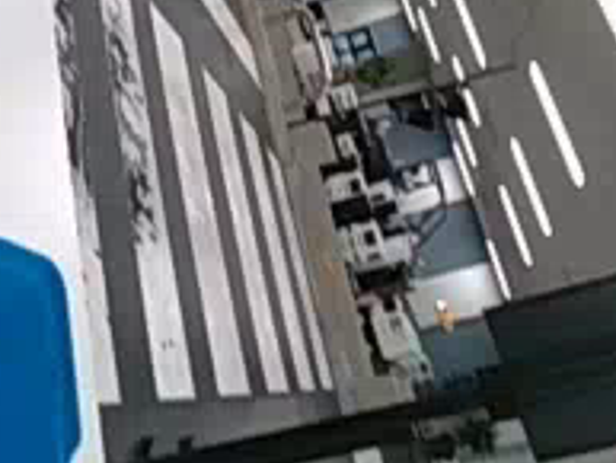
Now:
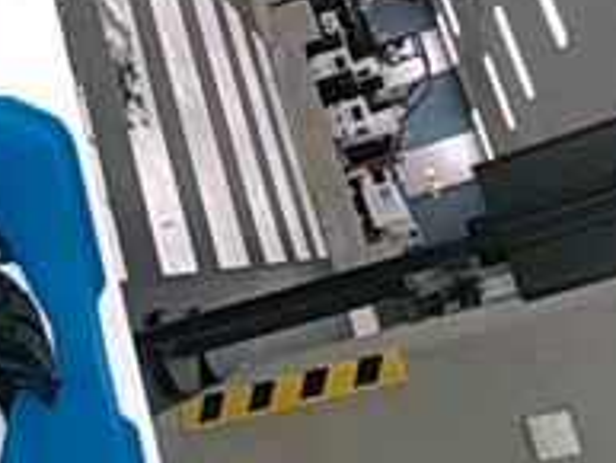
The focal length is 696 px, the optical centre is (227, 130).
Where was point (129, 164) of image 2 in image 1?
[133, 279]
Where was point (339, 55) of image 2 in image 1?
[354, 178]
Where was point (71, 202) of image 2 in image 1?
[54, 351]
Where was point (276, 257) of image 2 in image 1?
[278, 385]
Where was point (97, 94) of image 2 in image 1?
[107, 203]
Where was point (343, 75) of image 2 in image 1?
[357, 198]
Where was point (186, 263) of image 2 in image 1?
[183, 387]
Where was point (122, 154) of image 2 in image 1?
[127, 269]
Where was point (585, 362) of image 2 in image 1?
out of view
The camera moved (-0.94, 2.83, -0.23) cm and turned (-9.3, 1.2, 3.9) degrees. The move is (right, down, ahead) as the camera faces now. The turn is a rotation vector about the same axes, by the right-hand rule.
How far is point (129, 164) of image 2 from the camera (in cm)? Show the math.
Same point in image 1: (133, 279)
Lens distortion: small
With the camera's turn undone = (133, 279) rotated by (9.3, -1.2, -3.9) degrees = (127, 171)
Disparity in y = 171 − 164 = 7 px, too small to triangulate
Depth ≈ 274.8 cm
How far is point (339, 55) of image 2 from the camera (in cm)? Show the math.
Same point in image 1: (354, 178)
Lens distortion: small
With the camera's turn undone = (354, 178) rotated by (9.3, -1.2, -3.9) degrees = (338, 57)
Disparity in y = 57 − 55 = 2 px, too small to triangulate
Depth ≈ 962.1 cm
